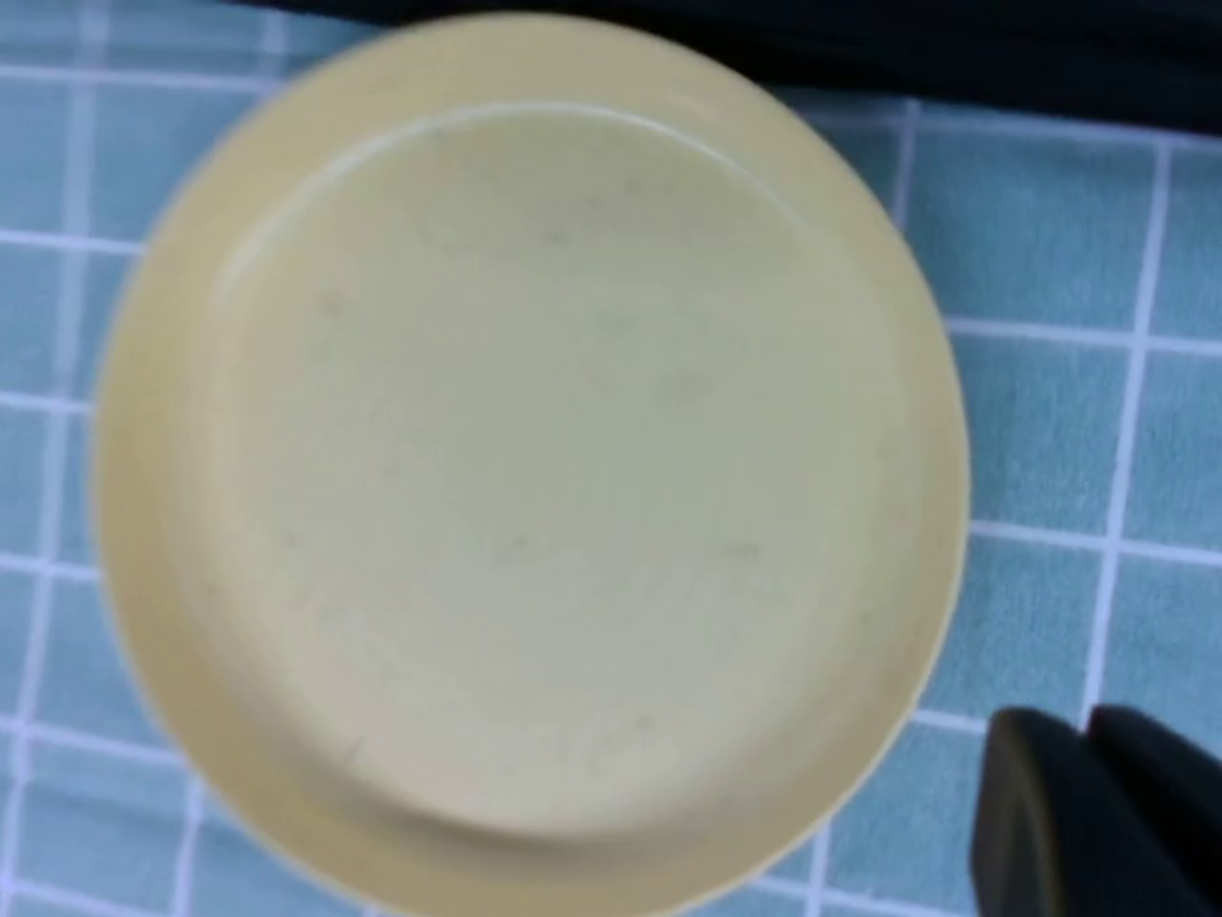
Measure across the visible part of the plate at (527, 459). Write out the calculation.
Physical size ≈ 20.0 cm
Opposite edges: (94, 466), (967, 466)
Apparent size = 967 − 94 = 873 px
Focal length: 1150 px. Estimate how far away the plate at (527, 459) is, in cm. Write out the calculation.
Distance = focal length × physical size ÷ apparent size = 1150 × 20.0 ÷ 873 = 26.3 cm
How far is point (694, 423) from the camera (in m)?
0.259
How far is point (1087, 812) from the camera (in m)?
0.091
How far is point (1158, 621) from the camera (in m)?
0.240
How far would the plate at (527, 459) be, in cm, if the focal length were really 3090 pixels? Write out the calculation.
Distance = focal length × physical size ÷ apparent size = 3090 × 20.0 ÷ 873 = 70.8 cm
